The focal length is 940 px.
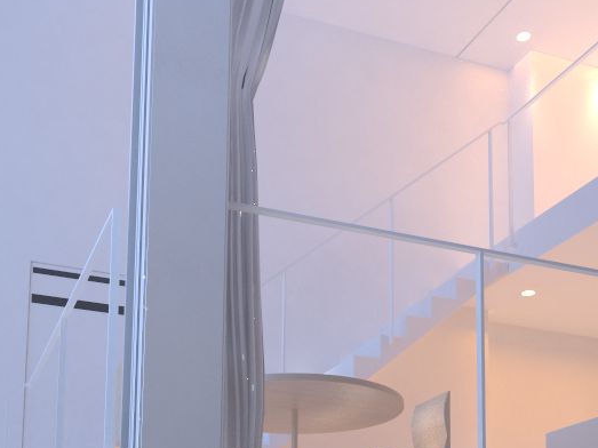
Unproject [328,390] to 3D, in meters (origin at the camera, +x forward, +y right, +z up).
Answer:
(2.46, 0.08, -0.42)

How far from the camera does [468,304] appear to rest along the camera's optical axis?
4.29 metres

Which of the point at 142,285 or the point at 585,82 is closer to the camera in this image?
the point at 142,285

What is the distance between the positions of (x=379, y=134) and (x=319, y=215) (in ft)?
1.66

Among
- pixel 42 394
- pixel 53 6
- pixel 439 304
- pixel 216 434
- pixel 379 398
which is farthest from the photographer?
pixel 53 6

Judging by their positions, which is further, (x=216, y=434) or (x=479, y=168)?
(x=479, y=168)

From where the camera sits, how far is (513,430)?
4.31m

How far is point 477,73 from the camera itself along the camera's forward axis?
4813 millimetres

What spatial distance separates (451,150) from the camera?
181 inches

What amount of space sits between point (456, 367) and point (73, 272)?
5.53ft

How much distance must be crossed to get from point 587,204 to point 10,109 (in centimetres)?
216

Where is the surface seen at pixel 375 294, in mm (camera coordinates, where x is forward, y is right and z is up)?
(4152, 327, -302)

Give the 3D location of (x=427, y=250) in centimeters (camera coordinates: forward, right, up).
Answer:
(434, 56, -13)

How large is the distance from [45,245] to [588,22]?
2.53 m

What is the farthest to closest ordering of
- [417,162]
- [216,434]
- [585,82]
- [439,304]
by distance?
1. [585,82]
2. [417,162]
3. [439,304]
4. [216,434]

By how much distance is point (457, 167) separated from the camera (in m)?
4.57

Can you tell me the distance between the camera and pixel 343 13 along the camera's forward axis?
4.52m

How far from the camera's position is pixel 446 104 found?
15.3 feet

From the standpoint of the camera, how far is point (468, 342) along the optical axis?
424 cm

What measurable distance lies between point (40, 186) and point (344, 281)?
1.28 metres

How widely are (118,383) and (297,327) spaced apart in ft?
4.87

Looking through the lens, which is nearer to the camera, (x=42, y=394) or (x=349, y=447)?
(x=42, y=394)

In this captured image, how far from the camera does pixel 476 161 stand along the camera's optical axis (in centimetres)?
463
